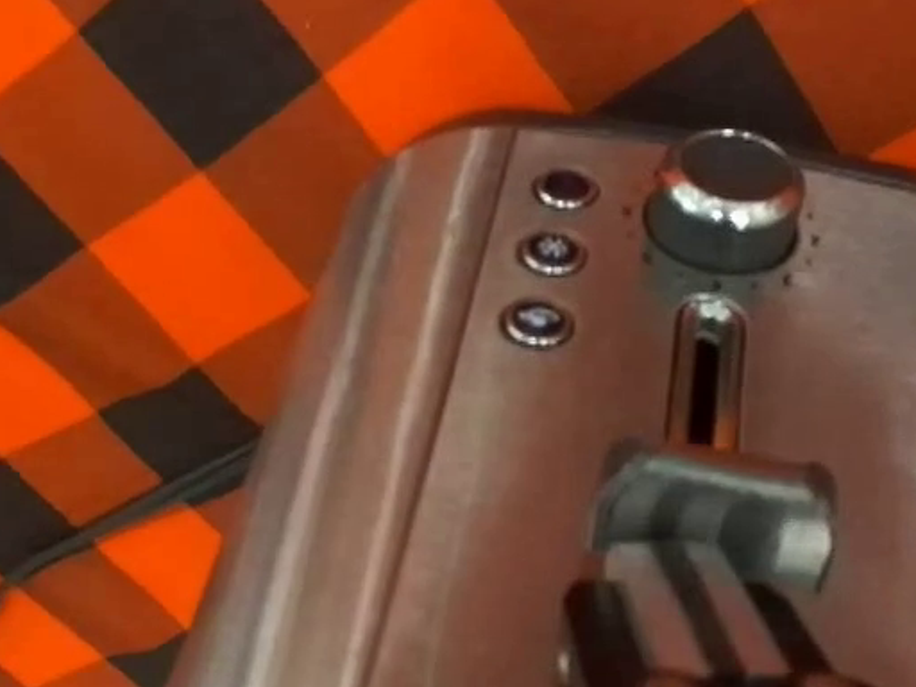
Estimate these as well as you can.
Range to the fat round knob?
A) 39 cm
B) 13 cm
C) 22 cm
C
